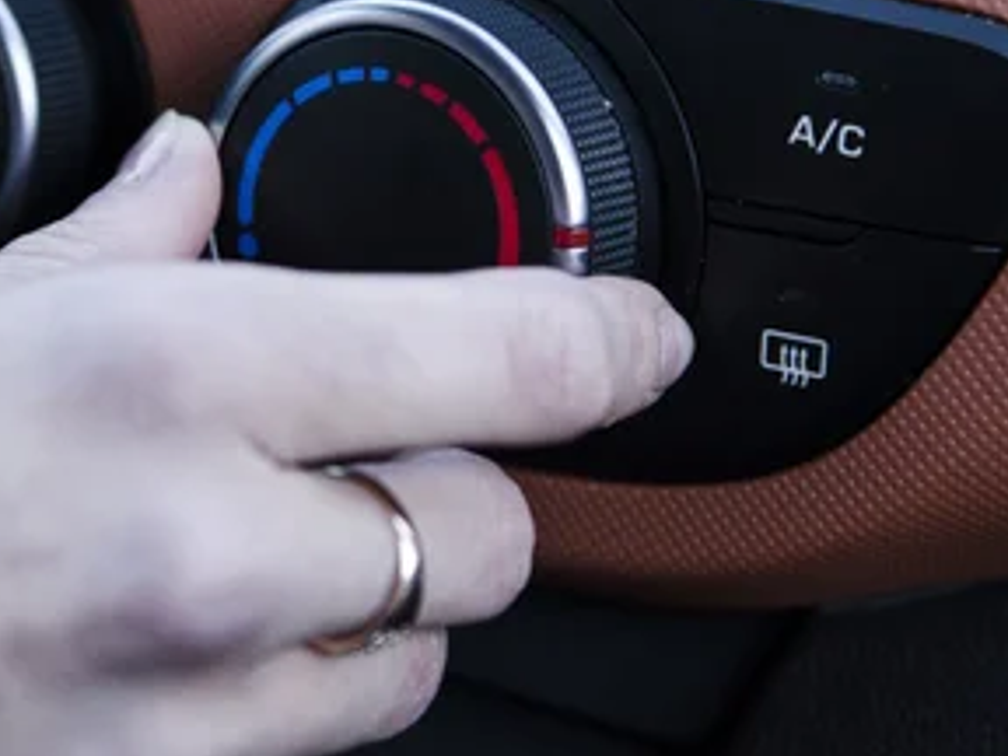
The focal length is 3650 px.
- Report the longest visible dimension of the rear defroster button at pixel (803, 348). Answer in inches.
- 2.2 inches, roughly.
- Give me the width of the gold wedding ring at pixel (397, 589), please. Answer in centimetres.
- Approximately 1.8 centimetres.
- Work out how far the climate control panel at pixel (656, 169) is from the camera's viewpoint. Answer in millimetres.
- Depth: 455 millimetres.
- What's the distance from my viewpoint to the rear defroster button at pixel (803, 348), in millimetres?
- Roughly 456 millimetres from the viewpoint.
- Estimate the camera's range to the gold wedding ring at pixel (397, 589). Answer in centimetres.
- I'd say 40.3 centimetres.
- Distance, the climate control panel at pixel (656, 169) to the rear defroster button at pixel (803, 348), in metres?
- They're about 0.029 metres apart.
